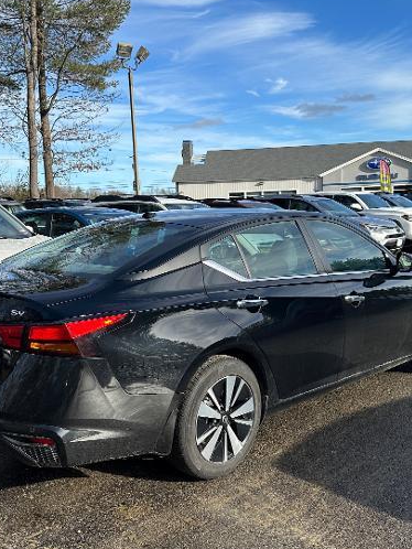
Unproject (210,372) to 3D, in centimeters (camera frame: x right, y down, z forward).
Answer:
(3, 56, 354)

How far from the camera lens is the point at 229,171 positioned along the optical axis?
182 ft

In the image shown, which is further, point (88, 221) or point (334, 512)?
point (88, 221)

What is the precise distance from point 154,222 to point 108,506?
6.29 feet

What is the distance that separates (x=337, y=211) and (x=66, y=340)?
1531 centimetres

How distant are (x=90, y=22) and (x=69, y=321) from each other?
75.6 ft

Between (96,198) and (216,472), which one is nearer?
(216,472)

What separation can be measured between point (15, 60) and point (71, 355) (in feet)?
75.9

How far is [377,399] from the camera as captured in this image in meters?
5.06

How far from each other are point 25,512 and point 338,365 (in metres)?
2.31

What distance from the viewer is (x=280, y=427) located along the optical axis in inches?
177

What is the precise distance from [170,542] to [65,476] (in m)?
0.99

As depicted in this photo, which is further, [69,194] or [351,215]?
[69,194]

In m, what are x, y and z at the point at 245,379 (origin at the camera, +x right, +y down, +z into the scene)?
(0.24, 0.63, 3.74)

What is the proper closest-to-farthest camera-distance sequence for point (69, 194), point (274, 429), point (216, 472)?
point (216, 472) → point (274, 429) → point (69, 194)

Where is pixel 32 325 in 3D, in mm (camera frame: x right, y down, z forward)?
(-873, 259, 3128)

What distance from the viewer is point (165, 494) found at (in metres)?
3.49

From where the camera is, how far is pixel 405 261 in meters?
5.36

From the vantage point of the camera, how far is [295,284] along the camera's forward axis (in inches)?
166

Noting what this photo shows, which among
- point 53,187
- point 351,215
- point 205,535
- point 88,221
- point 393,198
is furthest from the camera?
point 53,187

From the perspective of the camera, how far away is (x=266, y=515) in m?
3.26

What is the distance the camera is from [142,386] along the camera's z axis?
10.7ft

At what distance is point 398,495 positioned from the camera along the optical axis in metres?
3.44
